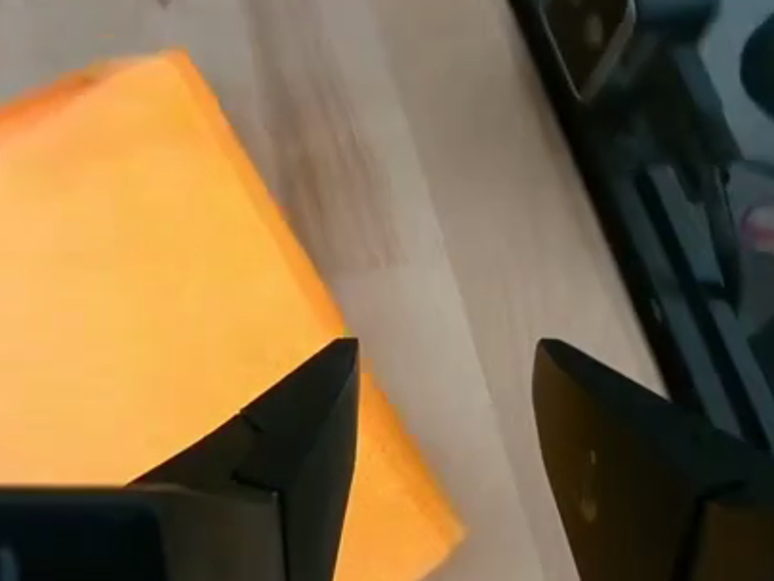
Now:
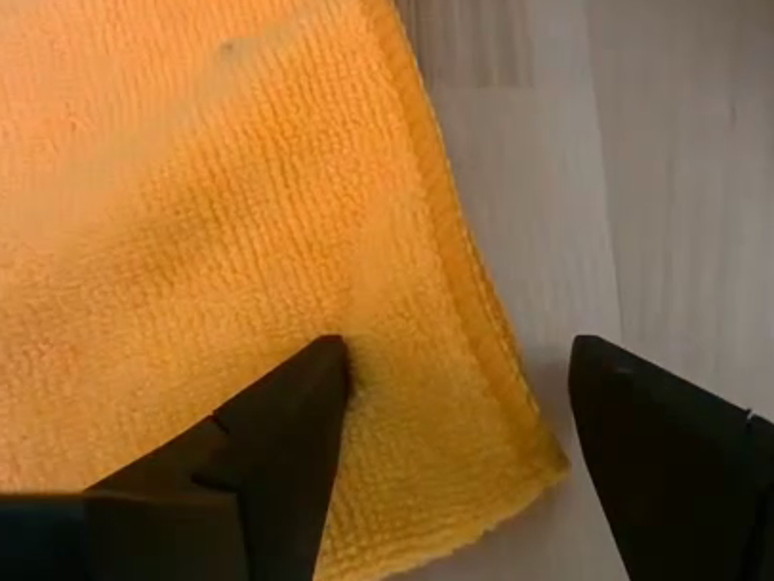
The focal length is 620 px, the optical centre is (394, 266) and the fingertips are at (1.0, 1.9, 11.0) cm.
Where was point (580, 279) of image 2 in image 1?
[463, 407]
